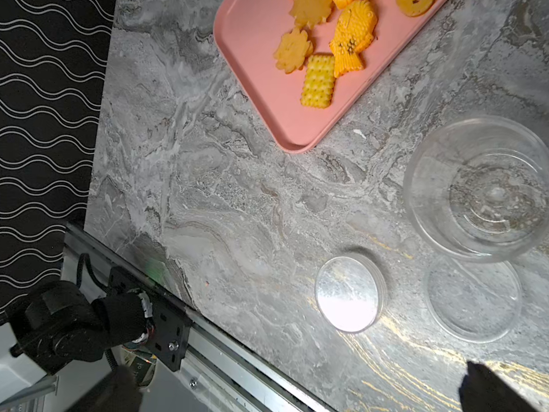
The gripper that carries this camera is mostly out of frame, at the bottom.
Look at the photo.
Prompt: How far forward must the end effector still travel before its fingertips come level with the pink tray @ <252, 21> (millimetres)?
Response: 371mm

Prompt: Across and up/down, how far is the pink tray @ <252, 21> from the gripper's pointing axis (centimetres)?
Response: 6.2cm to the left / 8.5cm up

